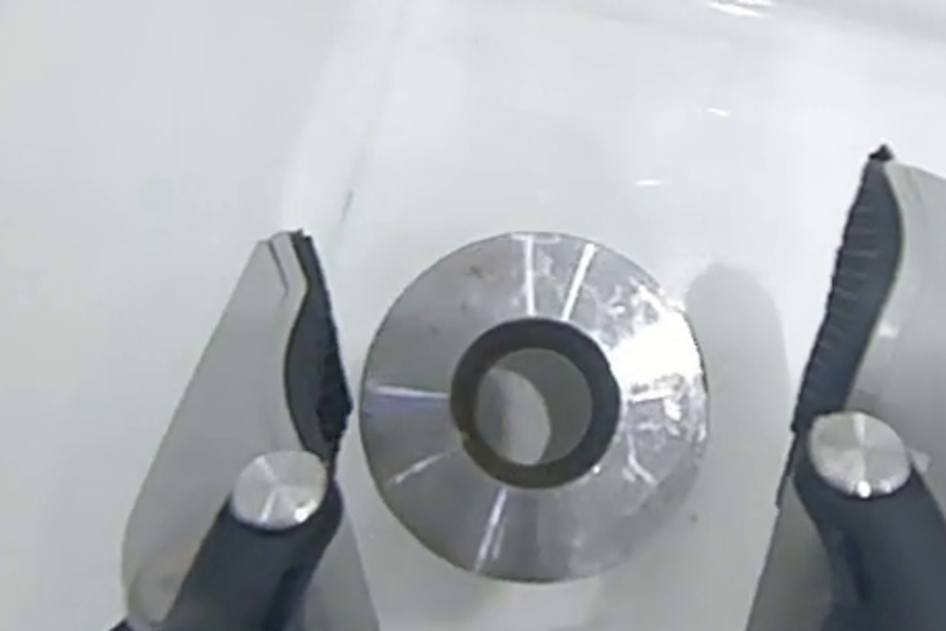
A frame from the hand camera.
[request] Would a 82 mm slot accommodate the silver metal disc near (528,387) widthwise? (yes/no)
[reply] yes
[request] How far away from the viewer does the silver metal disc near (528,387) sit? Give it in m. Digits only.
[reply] 0.109
